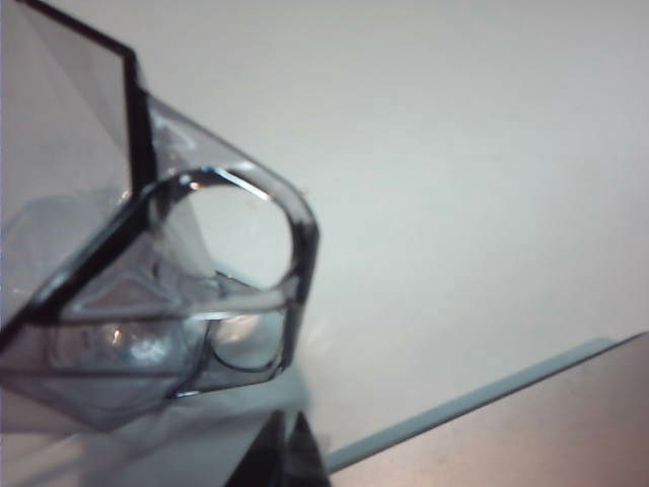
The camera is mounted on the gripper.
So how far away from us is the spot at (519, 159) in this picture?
8.1 inches.
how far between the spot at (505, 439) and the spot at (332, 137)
5.4 inches.
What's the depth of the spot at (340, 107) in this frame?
8.5 inches.
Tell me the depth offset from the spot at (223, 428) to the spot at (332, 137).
2.3 inches.
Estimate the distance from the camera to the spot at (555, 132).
8.4 inches.
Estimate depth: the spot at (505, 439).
5.3 inches.
